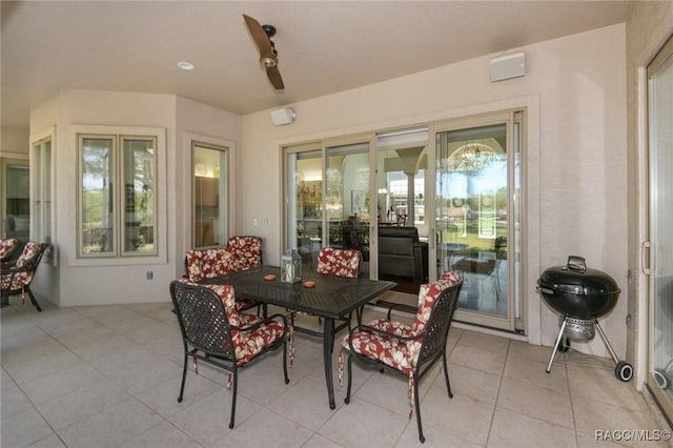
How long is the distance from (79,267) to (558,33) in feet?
20.8

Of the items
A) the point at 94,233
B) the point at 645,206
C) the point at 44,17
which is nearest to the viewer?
the point at 645,206

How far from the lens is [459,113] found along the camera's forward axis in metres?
3.46

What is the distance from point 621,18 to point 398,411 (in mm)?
3687

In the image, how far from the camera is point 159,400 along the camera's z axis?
2.20 meters

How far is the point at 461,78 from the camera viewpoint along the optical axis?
11.4ft

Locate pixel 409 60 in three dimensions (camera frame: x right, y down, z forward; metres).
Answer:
(0.81, -1.81, 3.43)

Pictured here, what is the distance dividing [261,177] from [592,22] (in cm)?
445

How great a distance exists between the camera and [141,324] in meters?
3.65

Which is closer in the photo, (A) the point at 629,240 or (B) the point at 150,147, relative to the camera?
(A) the point at 629,240

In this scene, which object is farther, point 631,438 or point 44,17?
point 44,17

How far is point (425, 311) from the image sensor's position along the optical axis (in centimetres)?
185

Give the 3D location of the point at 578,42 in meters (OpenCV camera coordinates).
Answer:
(2.26, -1.69, 2.90)

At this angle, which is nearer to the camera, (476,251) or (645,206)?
(645,206)

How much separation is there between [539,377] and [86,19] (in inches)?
193

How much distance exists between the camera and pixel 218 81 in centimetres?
402

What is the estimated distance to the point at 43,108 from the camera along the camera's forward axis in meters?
4.76

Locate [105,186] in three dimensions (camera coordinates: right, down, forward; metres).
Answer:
(-3.36, -0.54, 4.52)

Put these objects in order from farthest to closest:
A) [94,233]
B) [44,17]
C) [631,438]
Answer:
[94,233] > [44,17] > [631,438]

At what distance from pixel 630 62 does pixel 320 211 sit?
3.68 meters

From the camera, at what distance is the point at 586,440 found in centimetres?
182

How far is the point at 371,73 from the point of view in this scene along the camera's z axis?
12.3ft

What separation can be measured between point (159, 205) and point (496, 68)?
4611mm
